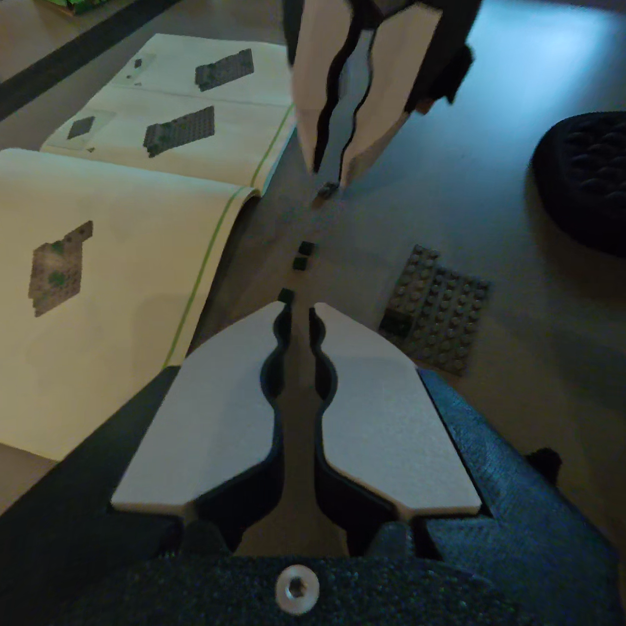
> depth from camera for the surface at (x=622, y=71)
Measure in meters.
Approximately 0.339 meters
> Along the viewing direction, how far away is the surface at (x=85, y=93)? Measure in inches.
Approximately 13.1 inches
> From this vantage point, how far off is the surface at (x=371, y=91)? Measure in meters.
Approximately 0.202 meters
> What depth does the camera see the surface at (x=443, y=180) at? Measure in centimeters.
Approximately 26.9 centimeters
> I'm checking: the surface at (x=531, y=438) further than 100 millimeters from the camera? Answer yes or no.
Yes
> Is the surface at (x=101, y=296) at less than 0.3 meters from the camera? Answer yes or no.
Yes
